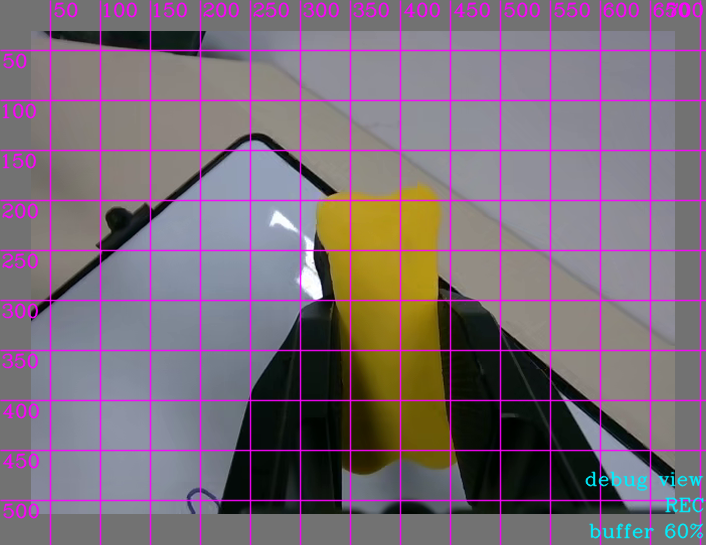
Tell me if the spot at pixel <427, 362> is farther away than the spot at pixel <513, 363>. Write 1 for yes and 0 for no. 1
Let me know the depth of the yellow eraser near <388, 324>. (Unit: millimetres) 92 mm
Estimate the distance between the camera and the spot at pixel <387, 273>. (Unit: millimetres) 95 mm
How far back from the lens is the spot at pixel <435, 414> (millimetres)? 89 mm
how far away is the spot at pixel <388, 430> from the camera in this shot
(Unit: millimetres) 87 mm
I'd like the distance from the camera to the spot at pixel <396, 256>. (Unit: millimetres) 96 mm
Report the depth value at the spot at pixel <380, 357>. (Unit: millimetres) 91 mm
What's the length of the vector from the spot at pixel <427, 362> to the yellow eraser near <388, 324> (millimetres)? 12 mm
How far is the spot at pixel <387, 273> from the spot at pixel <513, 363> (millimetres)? 36 mm
